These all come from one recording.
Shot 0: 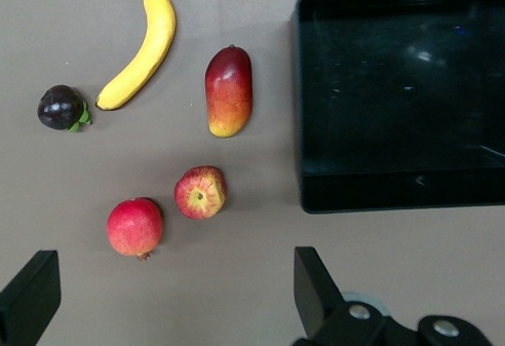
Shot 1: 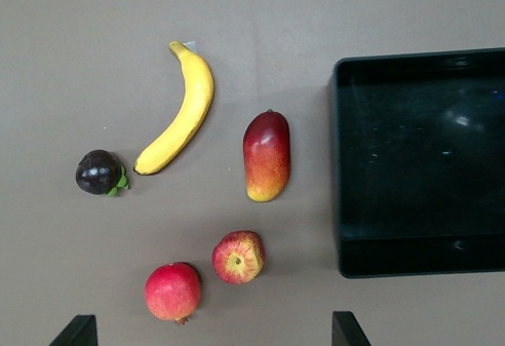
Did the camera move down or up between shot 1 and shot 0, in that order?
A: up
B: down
B
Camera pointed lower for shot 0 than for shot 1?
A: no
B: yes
B
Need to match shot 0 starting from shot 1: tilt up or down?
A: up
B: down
B
